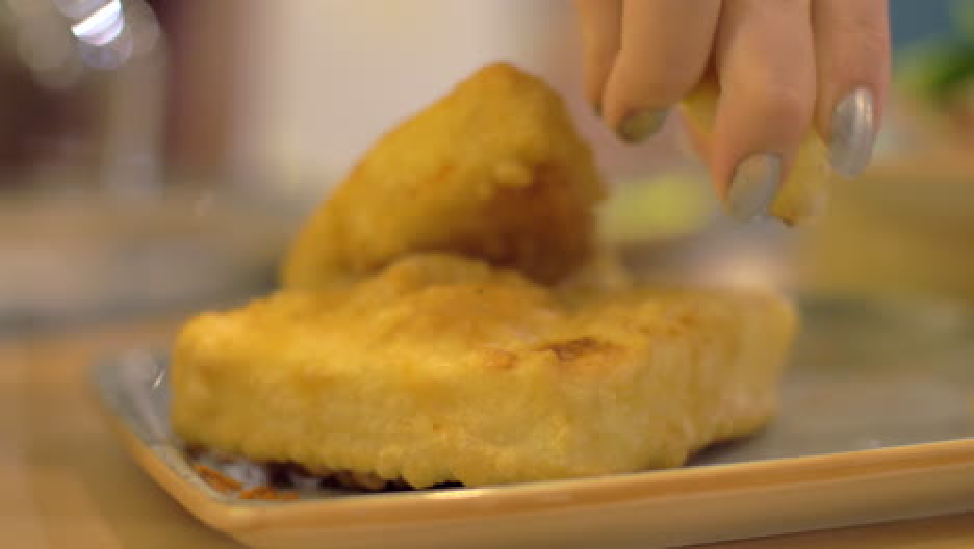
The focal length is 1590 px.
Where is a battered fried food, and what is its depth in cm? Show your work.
Pixel: (477, 377)
Edge pixels: (173, 381), (777, 369)
Size in pixels = √((777 - 173)² + (381 - 369)²) = 604 px
Physical size ≈ 9.0 cm
Depth = focal length · physical size / size in pixels = 1590 · 9.0 / 604 = 23.7 cm
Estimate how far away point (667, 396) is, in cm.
23.6
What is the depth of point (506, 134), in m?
0.26
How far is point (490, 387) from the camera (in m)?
0.22
